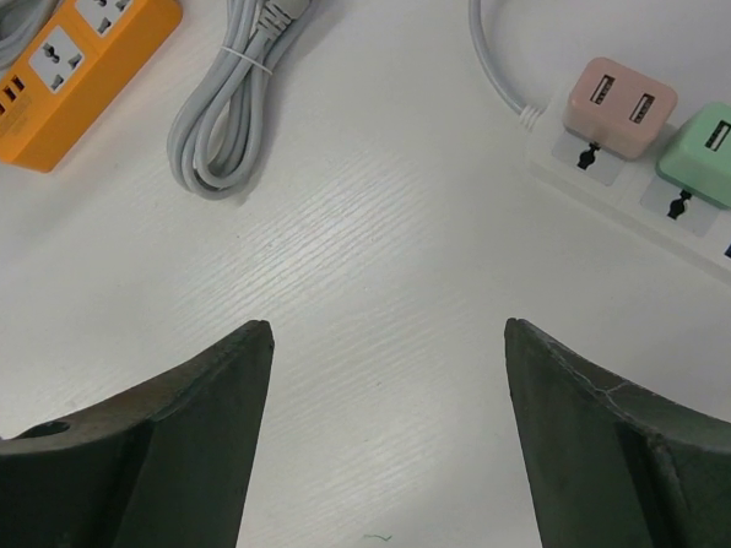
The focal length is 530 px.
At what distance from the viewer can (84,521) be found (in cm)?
6.2

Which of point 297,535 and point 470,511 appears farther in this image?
point 297,535

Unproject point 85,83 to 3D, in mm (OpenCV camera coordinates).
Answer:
(-183, -124, 352)

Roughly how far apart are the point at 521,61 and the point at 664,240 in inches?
5.06

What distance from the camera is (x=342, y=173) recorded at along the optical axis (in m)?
0.329

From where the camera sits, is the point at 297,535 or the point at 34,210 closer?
the point at 297,535

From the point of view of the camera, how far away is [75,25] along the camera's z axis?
1.146 ft

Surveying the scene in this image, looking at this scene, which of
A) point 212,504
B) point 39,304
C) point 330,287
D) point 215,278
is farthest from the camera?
point 39,304

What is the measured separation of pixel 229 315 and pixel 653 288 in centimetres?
25.5

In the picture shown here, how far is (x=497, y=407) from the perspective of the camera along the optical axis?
0.302 meters

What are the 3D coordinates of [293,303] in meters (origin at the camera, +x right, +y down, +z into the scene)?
(-0.045, 0.018, 0.337)

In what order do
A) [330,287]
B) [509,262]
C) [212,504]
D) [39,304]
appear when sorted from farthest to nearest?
[39,304]
[330,287]
[509,262]
[212,504]

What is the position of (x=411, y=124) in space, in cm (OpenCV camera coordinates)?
(2.8, -9.0, 31.8)

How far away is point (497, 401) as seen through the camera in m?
0.302

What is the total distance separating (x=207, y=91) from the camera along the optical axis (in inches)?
12.34

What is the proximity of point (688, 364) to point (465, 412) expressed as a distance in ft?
0.404

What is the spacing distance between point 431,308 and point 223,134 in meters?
0.167

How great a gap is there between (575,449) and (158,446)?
68mm

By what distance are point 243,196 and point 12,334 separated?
0.688 ft

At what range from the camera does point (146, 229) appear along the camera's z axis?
0.369 metres

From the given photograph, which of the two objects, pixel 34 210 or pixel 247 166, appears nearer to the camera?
pixel 247 166

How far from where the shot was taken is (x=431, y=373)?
0.312m

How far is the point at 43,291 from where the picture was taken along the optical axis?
0.393 m
